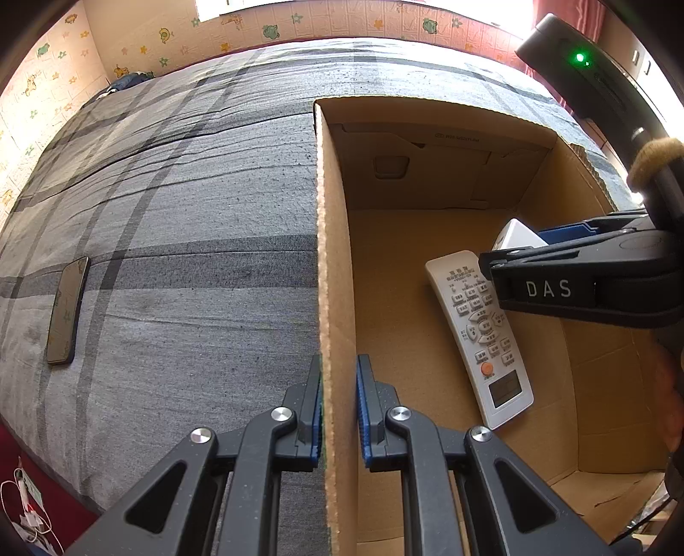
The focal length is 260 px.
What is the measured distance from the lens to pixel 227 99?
0.398 meters

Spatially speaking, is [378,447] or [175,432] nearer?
[378,447]

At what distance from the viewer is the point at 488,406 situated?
0.150m

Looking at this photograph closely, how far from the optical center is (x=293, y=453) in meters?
0.066

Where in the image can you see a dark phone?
(69, 309)

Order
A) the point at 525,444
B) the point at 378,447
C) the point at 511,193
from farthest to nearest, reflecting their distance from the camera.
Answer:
the point at 511,193, the point at 525,444, the point at 378,447

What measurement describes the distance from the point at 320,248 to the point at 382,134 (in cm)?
13.6

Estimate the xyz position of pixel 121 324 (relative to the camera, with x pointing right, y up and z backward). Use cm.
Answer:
(-21.8, -2.9, -19.7)

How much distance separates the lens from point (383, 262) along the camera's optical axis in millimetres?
215

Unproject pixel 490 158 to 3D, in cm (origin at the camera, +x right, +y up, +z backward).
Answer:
(13.4, 12.2, -18.1)

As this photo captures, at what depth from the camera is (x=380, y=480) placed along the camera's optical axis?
14.6cm

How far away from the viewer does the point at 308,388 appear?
9.1cm

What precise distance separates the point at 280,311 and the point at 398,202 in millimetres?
145

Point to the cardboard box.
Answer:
(337, 256)

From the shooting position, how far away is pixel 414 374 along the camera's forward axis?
17.7cm

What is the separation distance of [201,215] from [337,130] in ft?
0.579

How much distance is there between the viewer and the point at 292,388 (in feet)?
0.309

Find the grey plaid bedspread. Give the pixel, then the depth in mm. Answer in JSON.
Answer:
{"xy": [192, 205], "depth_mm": 262}

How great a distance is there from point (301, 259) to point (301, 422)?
0.163 meters

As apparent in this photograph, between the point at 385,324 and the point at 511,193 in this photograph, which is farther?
the point at 511,193
